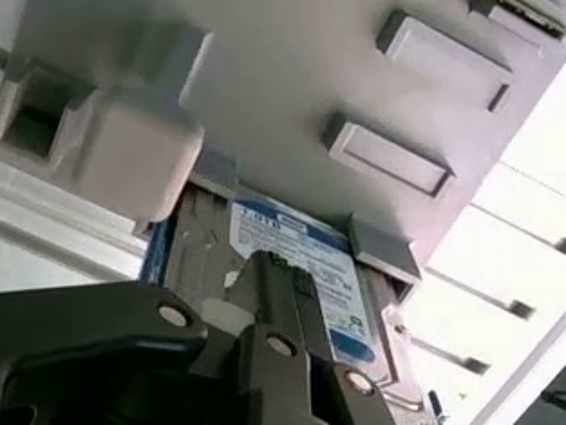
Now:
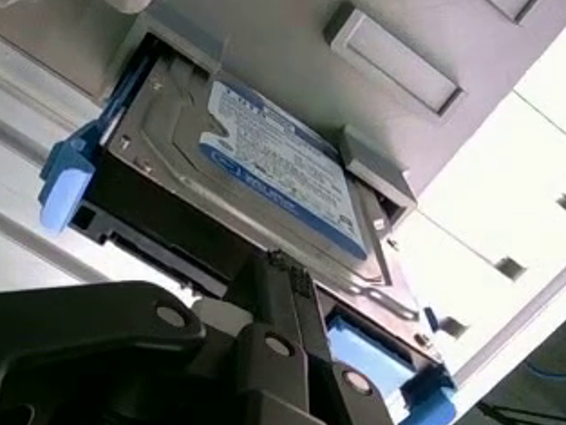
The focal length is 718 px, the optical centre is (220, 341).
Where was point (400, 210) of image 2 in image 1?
[408, 287]
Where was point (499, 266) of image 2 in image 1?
[511, 309]
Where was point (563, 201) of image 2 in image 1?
[560, 246]
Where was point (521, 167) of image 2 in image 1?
[517, 223]
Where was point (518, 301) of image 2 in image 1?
[533, 337]
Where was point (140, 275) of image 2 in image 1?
hidden
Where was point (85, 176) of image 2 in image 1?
hidden
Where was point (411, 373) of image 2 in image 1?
out of view
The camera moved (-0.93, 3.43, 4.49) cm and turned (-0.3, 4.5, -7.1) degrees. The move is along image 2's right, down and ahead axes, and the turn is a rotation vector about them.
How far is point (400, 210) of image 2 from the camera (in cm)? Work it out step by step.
Match in image 1: (408, 287)
Lens distortion: small
Corrected for the turn = (408, 287) rotated by (0.3, -4.5, 7.1) degrees = (354, 304)
Parallax in y = 304 - 210 = 94 px
Pixels from centre = 304 - 341 = -37 px
Depth = (focal length * move down - pixels from centre * move ahead) / parallax = (718 * 3.43 - (-37) * 4.49) / 94 = (2462.74 - (-166.13)) / 94 = 2628.87 / 94 = 28.0 cm
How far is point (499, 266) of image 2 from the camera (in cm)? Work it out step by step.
Match in image 1: (511, 309)
Lens distortion: small
Corrected for the turn = (511, 309) rotated by (0.3, -4.5, 7.1) degrees = (449, 338)
Parallax in y = 338 - 266 = 72 px
Pixels from centre = 338 - 341 = -3 px
Depth = (focal length * move down - pixels from centre * move ahead) / parallax = (718 * 3.43 - (-3) * 4.49) / 72 = (2462.74 - (-13.47)) / 72 = 2476.21 / 72 = 34.4 cm
